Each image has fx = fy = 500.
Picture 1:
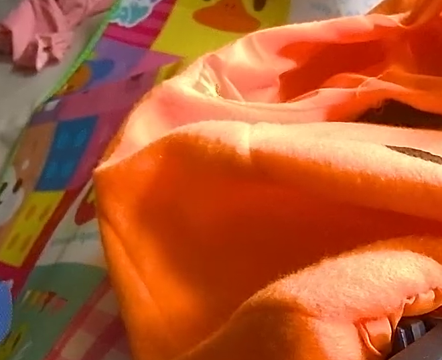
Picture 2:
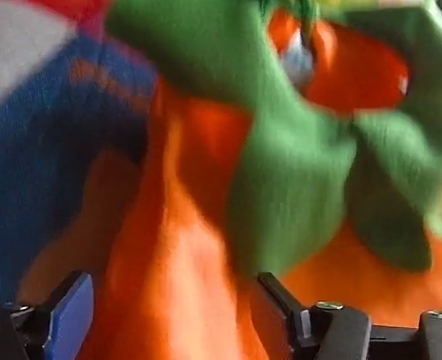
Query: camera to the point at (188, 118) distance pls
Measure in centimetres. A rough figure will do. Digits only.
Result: 22
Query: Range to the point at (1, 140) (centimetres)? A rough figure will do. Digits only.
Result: 23
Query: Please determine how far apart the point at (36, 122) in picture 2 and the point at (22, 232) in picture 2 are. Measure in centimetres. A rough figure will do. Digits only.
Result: 6
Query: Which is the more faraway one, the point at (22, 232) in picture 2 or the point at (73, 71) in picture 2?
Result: point at (73, 71) in picture 2
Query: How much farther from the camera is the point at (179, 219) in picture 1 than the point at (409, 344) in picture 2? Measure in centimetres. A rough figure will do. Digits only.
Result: 8
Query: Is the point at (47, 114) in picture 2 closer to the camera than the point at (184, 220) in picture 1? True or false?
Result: False.
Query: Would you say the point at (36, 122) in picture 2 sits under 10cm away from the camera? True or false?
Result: False.
